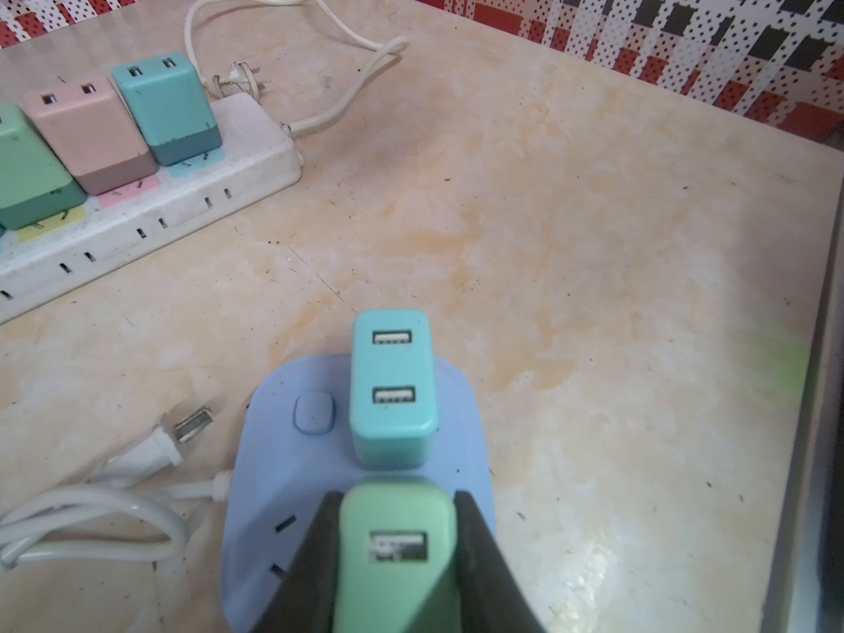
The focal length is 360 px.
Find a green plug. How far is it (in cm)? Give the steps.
Pixel: (395, 548)
Endpoints: (339, 555), (454, 555)
Apparent size = 454 - 339 = 115 px
Real size ~ 2.4 cm
Depth = focal length * real size / apparent size = 360 * 2.4 / 115 = 7.5 cm
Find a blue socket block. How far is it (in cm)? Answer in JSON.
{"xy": [266, 454], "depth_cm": 11.9}
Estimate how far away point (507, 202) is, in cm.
25.5
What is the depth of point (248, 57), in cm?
36.0
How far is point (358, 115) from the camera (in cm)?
30.9
